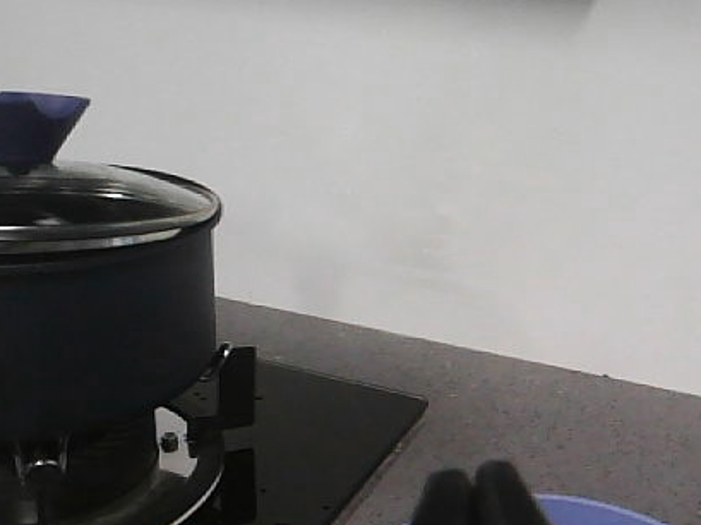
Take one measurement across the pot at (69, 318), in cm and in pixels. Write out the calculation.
Physical span: about 15.0 cm
Edge pixels: (71, 96), (71, 433)
Span in the image = 433 - 96 = 337 px
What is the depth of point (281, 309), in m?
0.690
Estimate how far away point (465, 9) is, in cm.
56.9
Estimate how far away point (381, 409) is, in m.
0.542
